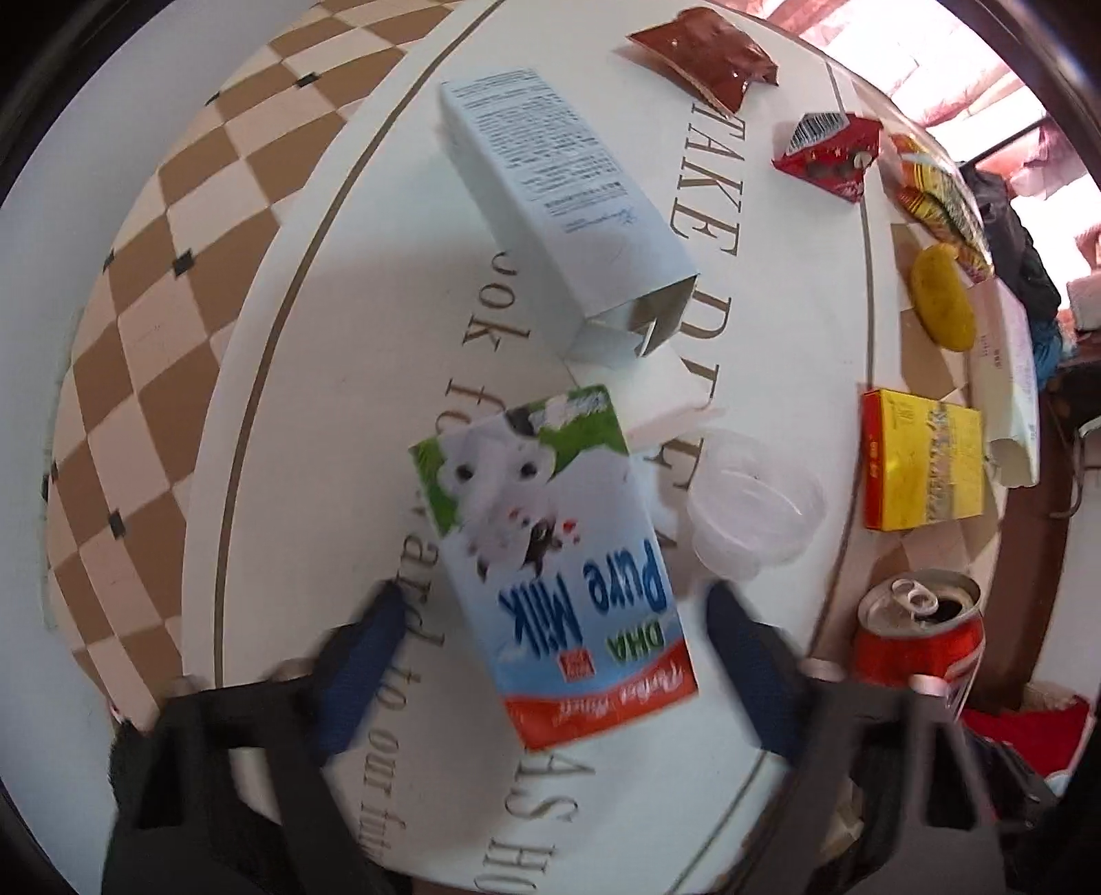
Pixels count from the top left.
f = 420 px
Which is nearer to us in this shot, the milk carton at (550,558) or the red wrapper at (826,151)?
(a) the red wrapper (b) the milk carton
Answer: (b) the milk carton
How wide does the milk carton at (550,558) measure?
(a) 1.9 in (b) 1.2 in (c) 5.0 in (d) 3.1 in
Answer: (a) 1.9 in
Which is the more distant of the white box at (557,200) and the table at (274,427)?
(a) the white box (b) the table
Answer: (b) the table
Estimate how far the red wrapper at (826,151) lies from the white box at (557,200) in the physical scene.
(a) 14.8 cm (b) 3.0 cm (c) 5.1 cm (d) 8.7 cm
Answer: (a) 14.8 cm
